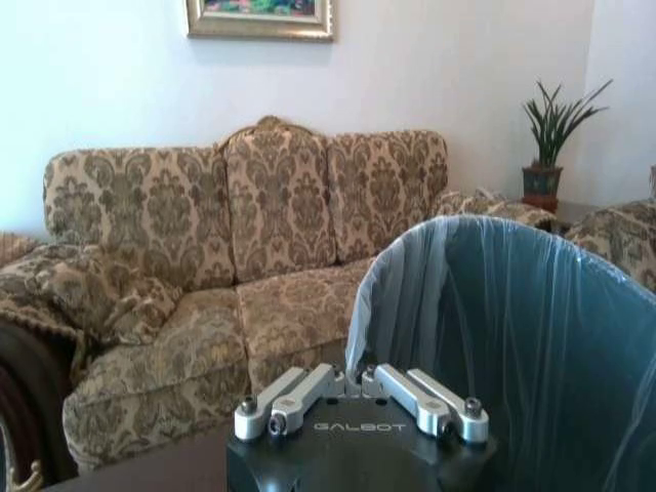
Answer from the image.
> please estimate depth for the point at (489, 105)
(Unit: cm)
I'd say 242.2 centimeters.
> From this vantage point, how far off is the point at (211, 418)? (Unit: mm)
1081 millimeters or so.
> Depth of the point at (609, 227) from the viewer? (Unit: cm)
Roughly 133.8 centimeters.
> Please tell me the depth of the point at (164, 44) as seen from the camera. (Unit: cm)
171.2 centimeters from the camera.
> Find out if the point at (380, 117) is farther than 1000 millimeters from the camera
yes
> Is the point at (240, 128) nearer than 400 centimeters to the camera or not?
yes
